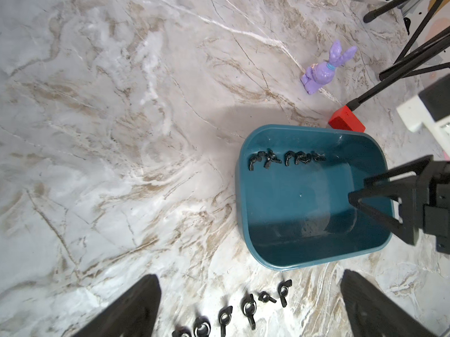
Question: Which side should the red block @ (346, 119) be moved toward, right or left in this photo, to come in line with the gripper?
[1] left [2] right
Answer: 1

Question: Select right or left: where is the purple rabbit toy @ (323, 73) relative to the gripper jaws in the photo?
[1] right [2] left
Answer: 1

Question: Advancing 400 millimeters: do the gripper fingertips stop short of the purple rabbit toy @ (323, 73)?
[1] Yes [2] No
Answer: 2

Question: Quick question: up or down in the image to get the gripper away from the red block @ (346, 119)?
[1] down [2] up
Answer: 1

